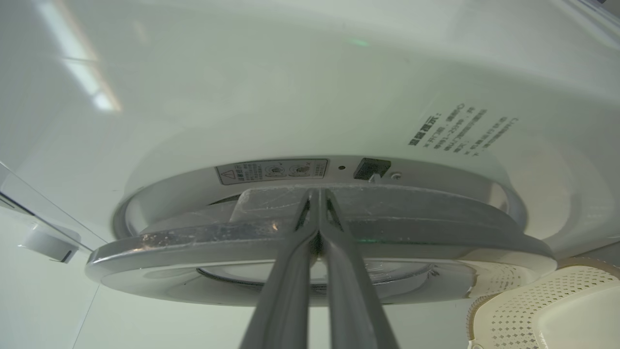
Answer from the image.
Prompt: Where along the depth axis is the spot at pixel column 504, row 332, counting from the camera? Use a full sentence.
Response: In camera coordinates, the spot at pixel column 504, row 332 has a depth of 38.5 cm.

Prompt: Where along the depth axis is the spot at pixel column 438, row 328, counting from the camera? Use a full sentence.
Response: In camera coordinates, the spot at pixel column 438, row 328 has a depth of 63.2 cm.

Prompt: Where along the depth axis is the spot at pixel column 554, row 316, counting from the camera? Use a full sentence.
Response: In camera coordinates, the spot at pixel column 554, row 316 has a depth of 34.4 cm.

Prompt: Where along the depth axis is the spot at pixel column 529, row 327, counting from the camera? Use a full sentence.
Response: In camera coordinates, the spot at pixel column 529, row 327 has a depth of 37.3 cm.

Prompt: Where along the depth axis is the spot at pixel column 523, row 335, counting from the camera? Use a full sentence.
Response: In camera coordinates, the spot at pixel column 523, row 335 has a depth of 37.8 cm.

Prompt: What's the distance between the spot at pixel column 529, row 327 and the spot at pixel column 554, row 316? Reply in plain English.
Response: Straight-line distance, the spot at pixel column 529, row 327 to the spot at pixel column 554, row 316: 4.6 cm.

